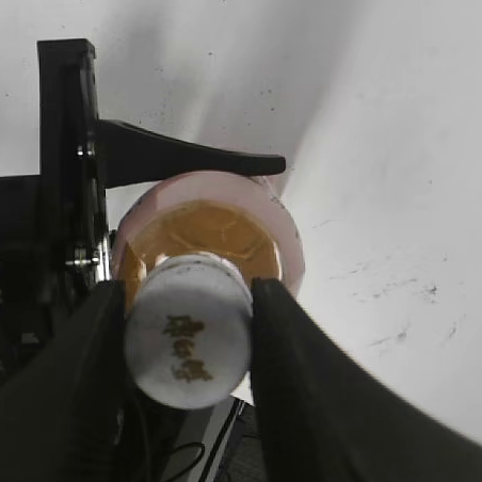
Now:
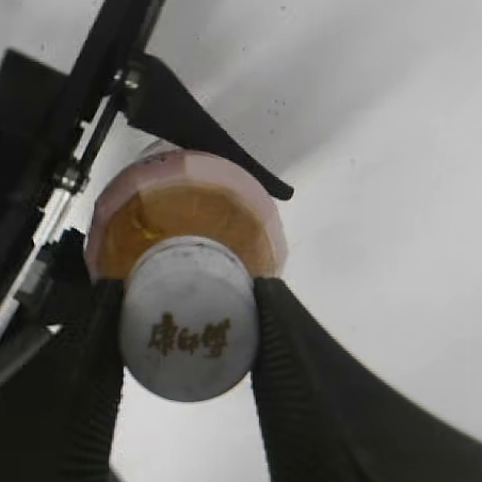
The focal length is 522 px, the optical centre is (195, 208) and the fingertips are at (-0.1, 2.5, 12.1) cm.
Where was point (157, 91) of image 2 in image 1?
[115, 148]
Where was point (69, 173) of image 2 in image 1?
[78, 254]
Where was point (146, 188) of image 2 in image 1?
[131, 236]
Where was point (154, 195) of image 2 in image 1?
[138, 239]
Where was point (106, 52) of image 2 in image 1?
[61, 138]
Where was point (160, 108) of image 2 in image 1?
[126, 160]
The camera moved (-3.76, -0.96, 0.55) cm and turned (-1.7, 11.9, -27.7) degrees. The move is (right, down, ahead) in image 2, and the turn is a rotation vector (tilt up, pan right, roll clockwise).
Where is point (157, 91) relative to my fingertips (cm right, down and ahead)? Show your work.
Same point in image 1: (115, 148)
Lens distortion: small
With the camera's turn undone = (115, 148) rotated by (1.7, -11.9, 27.7) degrees = (46, 71)
Shift in x = 46 - 157 = -111 px
Pixels from centre = 46 - 195 = -149 px
Depth = (focal length * move right - pixels from centre * move ahead) / shift = (522 * (-3.76) - (-149) * 0.55) / (-111) = (-1962.72 - (-81.95)) / (-111) = -1880.77 / (-111) = 16.9 cm
Right of the camera = (x - centre x) * depth / focal length = (157 - 195) * 16.9 / 522 = -1.2 cm
Down from the camera = (y - centre y) * depth / focal length = (91 - 208) * 16.9 / 522 = -3.8 cm
Offset = (right, down, depth) - fingertips = (-1.2, -3.8, 16.9) - (-0.1, 2.5, 12.1) = (-1.1, -6.3, 4.8) cm
Between the fingers? no
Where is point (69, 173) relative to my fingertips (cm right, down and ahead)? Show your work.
Same point in image 1: (78, 254)
Lens distortion: small
With the camera's turn undone = (78, 254) rotated by (1.7, -11.9, 27.7) degrees = (-44, 151)
Shift in x = -44 - 69 = -113 px
Pixels from centre = -44 - 195 = -239 px
Depth = (focal length * move right - pixels from centre * move ahead) / shift = (522 * (-3.76) - (-239) * 0.55) / (-113) = (-1962.72 - (-131.45)) / (-113) = -1831.27 / (-113) = 16.2 cm
Right of the camera = (x - centre x) * depth / focal length = (69 - 195) * 16.2 / 522 = -3.9 cm
Down from the camera = (y - centre y) * depth / focal length = (173 - 208) * 16.2 / 522 = -1.1 cm
Offset = (right, down, depth) - fingertips = (-3.9, -1.1, 16.2) - (-0.1, 2.5, 12.1) = (-3.8, -3.6, 4.1) cm
Between the fingers? no
